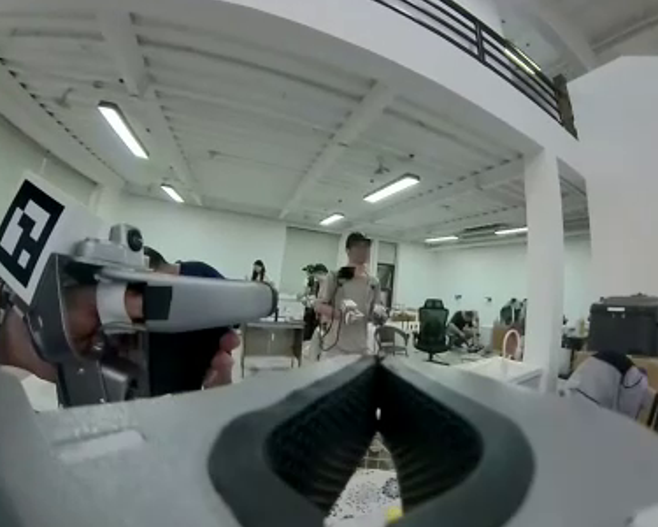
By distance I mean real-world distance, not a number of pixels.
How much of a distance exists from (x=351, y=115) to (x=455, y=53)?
102.0 centimetres

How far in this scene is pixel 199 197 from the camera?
516.5cm

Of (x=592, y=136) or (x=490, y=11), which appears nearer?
(x=592, y=136)

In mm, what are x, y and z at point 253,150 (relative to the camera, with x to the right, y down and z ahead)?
(-979, -1381, 3130)

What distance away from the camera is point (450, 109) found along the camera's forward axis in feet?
5.01

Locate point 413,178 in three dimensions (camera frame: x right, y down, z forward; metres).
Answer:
(0.905, -0.924, 2.673)

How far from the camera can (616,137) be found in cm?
152.7

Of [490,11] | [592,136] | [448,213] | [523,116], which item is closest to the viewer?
[523,116]

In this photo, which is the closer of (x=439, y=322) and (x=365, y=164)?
(x=365, y=164)

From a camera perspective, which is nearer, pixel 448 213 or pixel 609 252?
pixel 609 252

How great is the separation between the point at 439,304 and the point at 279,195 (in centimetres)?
347.1

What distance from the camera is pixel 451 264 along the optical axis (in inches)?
201.24

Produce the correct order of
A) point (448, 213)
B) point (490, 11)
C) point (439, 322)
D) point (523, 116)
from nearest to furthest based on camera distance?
point (523, 116), point (490, 11), point (439, 322), point (448, 213)

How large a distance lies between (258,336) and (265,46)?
3264mm

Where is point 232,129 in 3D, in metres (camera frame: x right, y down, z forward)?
(-1.106, -1.431, 2.670)

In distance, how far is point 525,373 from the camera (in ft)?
5.13

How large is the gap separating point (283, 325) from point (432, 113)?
9.990 ft

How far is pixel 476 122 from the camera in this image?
5.215ft

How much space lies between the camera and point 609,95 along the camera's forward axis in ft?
4.94

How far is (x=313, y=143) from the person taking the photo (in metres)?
2.79

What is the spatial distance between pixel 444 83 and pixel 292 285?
5009 mm

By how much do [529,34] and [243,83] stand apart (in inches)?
218.05

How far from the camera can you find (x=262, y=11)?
0.98 metres
